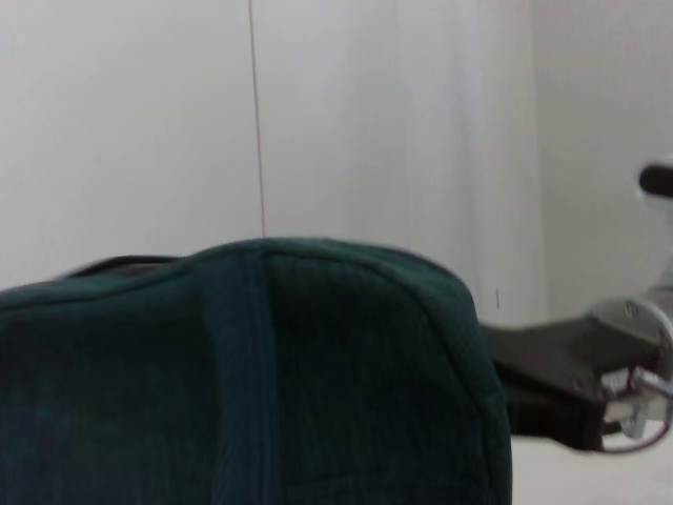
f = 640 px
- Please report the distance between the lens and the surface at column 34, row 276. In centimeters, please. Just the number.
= 48.4
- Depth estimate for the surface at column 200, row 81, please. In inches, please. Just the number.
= 25.1
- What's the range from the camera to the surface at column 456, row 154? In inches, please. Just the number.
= 45.3
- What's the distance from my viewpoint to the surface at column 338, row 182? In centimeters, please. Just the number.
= 83.0
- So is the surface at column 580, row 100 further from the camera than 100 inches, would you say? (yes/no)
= no
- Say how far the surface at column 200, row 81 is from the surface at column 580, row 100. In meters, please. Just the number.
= 1.175
